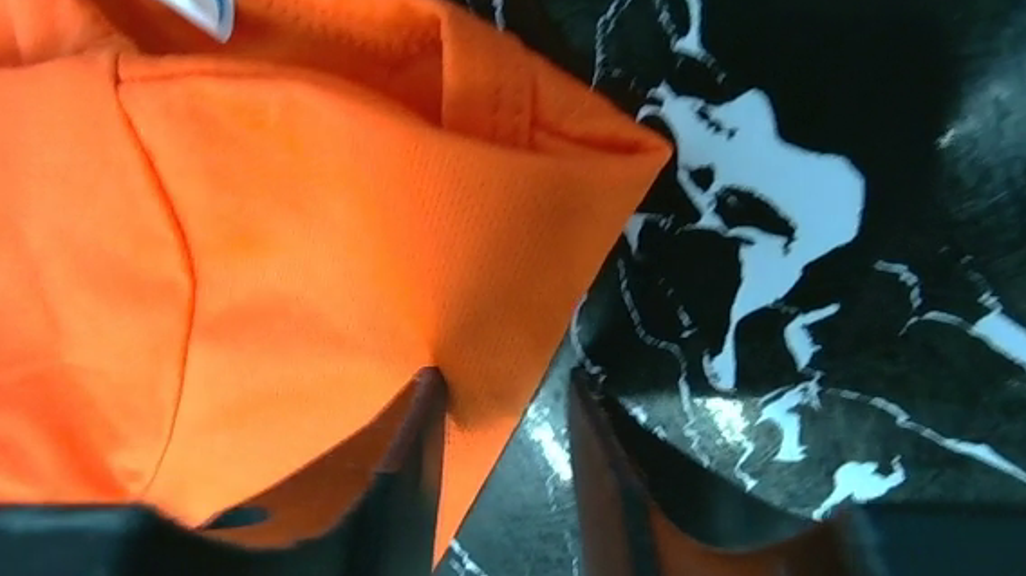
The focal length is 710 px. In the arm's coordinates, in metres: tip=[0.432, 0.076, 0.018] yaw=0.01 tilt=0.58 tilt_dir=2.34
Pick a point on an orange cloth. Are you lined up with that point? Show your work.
Orange cloth: pixel (203, 246)
Going straight down, the gripper lands at: (504, 386)
Error right in the image ≈ -0.074 m
Error up in the image ≈ 0.022 m
Image right, in the arm's axes = (cos(yaw), sin(yaw)) = (cos(0.01), sin(0.01)) = (1.000, 0.010)
Image up, in the arm's axes = (-sin(yaw), cos(yaw)) = (-0.010, 1.000)
Move = error right × image right + error up × image up = -0.074 × (1.000, 0.010) + 0.022 × (-0.010, 1.000) = (-0.074, 0.021) m
Target = tip + move = (0.432, 0.076) + (-0.074, 0.021) = (0.358, 0.097) m
Distance to move = √((-0.074)² + 0.021²) = 0.077 m
Lined up (within 0.02 m)? 0.077 ≥ 0.02, so no
